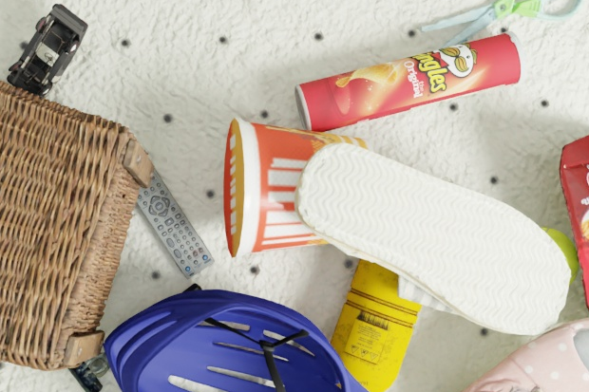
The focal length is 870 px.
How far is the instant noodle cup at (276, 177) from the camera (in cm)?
79.0
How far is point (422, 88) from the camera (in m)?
0.806
